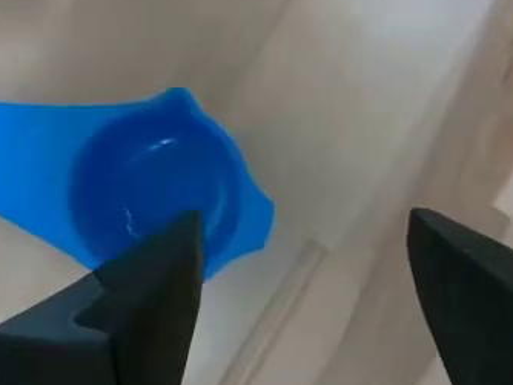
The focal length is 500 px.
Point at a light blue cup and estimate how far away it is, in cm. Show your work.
Pixel: (88, 172)
Edges: (79, 260), (91, 106)
Span in the image = √((91 - 79)² + (260 - 106)²) = 154 px
Real span ≈ 5.0 cm
Distance = focal length × real span / span in the image = 500 × 5.0 / 154 = 16.2 cm
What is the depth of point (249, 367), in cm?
19.0
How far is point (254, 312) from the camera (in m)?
0.190
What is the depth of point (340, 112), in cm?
19.2
